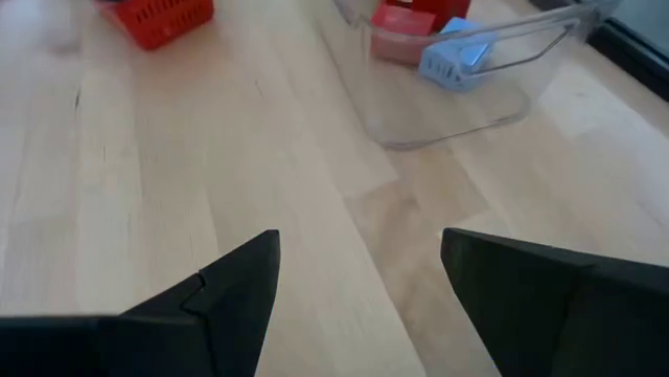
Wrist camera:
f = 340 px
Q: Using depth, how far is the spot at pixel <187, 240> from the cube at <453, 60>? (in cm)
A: 25.1
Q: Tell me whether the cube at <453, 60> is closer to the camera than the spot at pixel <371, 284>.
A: no
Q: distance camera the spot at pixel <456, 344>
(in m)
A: 0.195
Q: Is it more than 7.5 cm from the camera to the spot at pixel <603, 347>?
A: no
